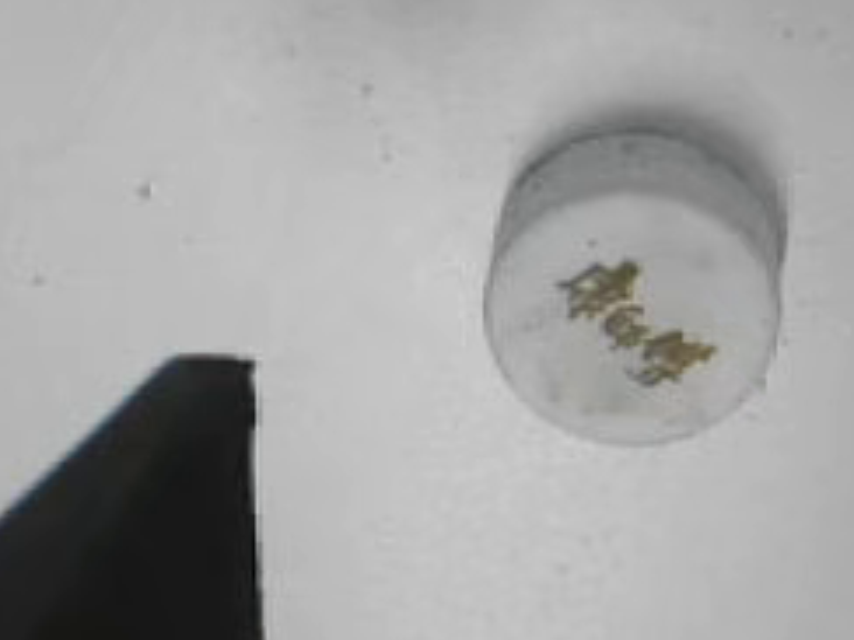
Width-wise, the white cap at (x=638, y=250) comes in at three centimetres.
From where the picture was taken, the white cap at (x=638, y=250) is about seventeen centimetres away.
